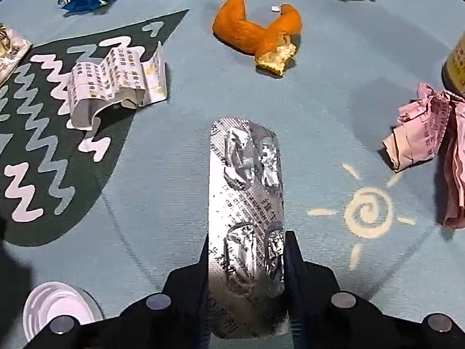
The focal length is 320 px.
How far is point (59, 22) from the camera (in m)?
0.193
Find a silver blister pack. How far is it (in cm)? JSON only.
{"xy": [245, 182], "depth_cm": 10.5}
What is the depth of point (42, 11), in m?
0.203
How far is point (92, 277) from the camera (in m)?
0.124
